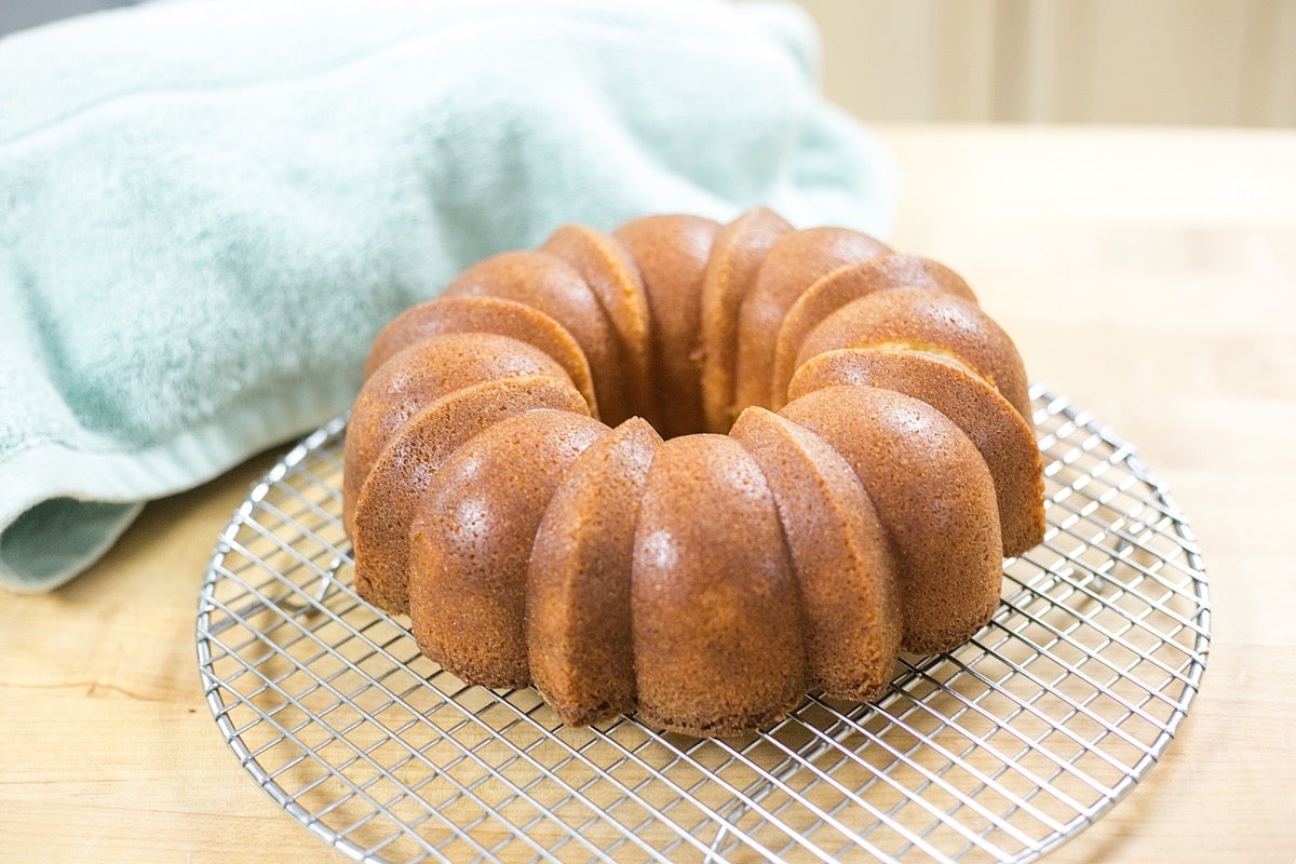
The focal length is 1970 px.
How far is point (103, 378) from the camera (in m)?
0.838
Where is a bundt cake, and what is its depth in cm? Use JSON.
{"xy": [689, 467], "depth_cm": 67.0}
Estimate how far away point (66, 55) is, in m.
0.872
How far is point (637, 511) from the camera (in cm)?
66.9
